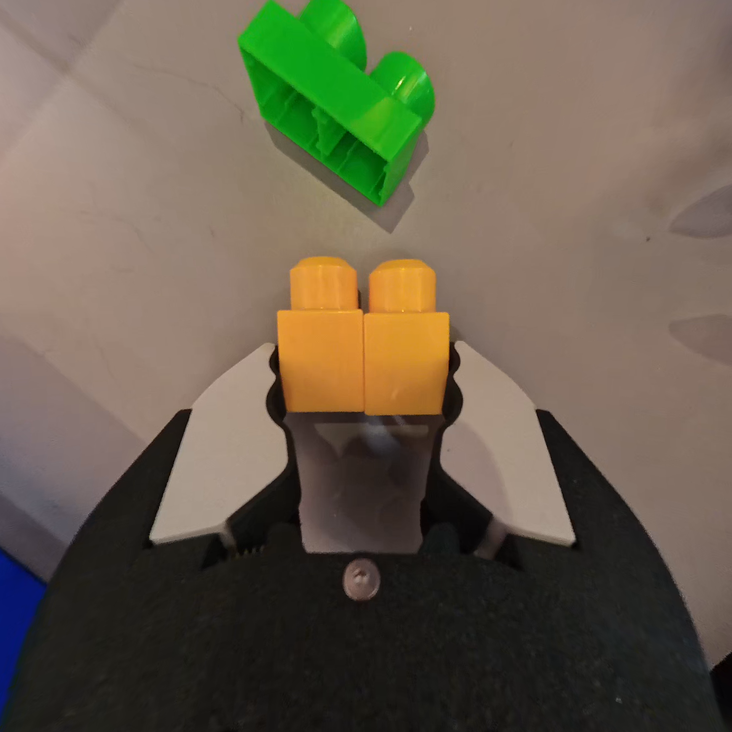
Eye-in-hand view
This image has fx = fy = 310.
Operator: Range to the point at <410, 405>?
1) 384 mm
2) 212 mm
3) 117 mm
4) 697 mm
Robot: 3
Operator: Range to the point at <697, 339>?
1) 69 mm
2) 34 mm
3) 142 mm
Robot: 3
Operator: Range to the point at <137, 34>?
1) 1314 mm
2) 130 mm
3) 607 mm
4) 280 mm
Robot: 2
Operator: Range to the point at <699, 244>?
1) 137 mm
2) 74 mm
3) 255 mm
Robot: 1
